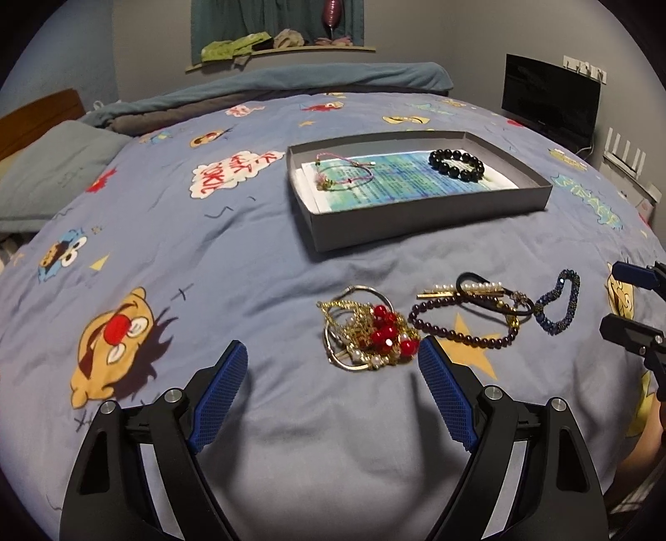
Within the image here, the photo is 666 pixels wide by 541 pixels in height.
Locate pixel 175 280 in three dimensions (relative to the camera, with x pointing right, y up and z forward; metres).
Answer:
(-0.130, -0.004, 0.182)

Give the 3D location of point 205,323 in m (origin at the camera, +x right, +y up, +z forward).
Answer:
(-0.086, -0.032, 0.155)

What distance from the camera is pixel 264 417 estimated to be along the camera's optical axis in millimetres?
113

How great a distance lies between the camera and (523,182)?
256mm

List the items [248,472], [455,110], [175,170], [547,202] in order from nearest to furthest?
[248,472] → [547,202] → [175,170] → [455,110]

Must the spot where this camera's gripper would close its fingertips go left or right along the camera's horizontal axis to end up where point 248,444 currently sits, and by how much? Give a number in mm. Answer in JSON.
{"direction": "left", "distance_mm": 42}

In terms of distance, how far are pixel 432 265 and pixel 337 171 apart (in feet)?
0.616

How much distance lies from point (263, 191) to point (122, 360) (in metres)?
0.231

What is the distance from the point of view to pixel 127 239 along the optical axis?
231 mm

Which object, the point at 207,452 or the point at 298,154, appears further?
the point at 298,154

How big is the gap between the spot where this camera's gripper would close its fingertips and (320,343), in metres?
0.022

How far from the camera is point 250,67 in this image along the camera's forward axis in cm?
149.4

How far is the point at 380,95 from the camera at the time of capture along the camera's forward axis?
881 millimetres

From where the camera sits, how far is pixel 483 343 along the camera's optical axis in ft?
0.443

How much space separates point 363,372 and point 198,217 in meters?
0.230

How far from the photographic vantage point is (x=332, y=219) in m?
0.182

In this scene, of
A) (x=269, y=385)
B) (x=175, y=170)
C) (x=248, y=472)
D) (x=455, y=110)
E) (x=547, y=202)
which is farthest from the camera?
(x=455, y=110)

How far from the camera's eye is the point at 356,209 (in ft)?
0.592

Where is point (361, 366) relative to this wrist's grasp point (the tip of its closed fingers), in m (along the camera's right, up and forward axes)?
(0.016, -0.016, 0.006)

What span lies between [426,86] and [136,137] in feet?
4.396

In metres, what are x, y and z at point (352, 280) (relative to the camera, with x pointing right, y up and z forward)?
(0.014, -0.004, 0.183)

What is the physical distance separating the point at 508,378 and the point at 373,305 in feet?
0.334

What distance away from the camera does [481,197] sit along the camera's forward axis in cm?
19.6

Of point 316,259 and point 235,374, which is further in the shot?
point 316,259

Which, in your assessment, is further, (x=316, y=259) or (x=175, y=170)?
(x=175, y=170)

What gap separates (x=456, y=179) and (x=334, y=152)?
167 mm

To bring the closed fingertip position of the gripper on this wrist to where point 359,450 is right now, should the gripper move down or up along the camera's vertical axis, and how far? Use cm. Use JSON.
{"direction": "down", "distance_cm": 5.0}
